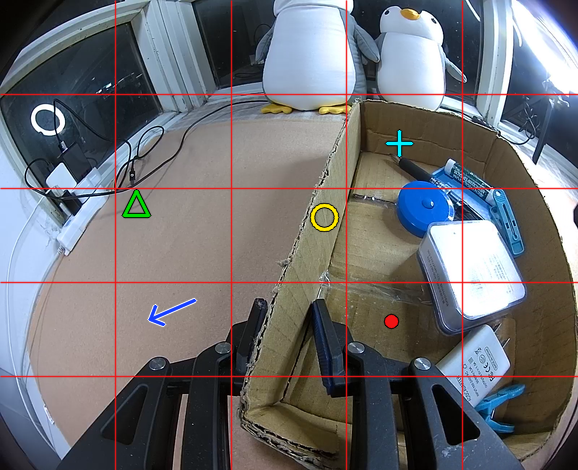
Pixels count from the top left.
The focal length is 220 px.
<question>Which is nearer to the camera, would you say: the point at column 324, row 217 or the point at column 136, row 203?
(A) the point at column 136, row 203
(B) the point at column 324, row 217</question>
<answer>B</answer>
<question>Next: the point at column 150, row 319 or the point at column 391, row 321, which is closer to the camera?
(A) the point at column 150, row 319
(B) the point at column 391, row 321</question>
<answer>B</answer>
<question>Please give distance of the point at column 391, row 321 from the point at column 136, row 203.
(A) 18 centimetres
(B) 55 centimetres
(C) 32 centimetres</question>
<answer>C</answer>
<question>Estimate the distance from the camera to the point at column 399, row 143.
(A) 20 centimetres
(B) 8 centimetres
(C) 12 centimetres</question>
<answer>A</answer>
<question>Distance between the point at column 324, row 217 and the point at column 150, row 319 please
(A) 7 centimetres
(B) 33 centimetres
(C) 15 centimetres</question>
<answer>C</answer>
